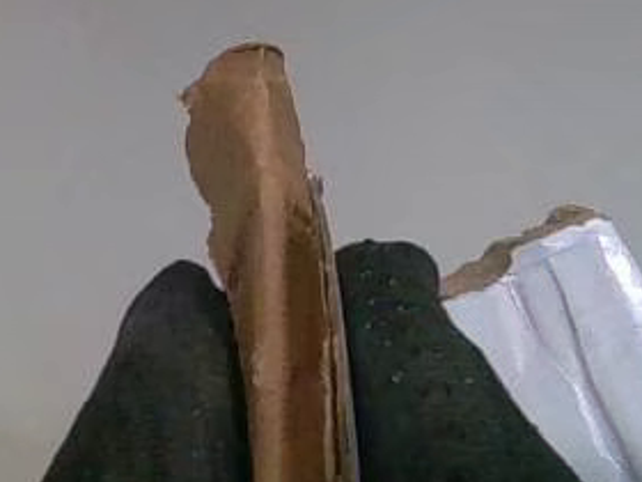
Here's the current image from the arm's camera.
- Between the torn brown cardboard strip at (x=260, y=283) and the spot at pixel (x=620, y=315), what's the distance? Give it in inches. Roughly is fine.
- Roughly 3 inches.
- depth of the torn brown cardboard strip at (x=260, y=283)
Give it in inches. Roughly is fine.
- Roughly 3 inches.
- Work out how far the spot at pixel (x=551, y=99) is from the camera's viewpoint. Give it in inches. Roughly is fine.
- Roughly 11 inches.
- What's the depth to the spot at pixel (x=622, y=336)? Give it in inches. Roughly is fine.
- Roughly 5 inches.
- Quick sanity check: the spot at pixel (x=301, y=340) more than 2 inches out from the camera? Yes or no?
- Yes.
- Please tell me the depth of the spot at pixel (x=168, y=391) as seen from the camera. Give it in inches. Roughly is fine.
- Roughly 3 inches.
